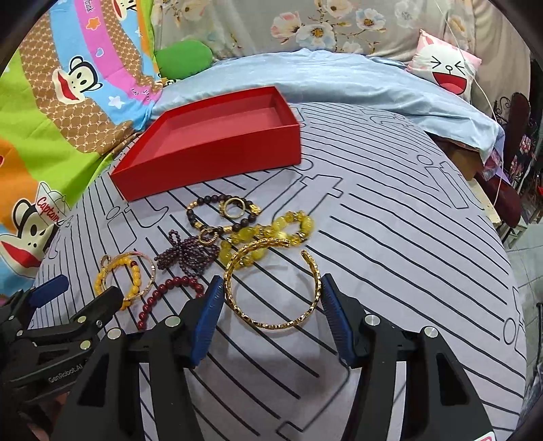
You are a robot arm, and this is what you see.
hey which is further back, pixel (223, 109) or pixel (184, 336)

Pixel (223, 109).

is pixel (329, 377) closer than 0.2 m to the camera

Yep.

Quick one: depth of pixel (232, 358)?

About 0.118 m.

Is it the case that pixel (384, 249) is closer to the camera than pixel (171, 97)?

Yep.

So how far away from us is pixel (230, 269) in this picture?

About 0.154 m.

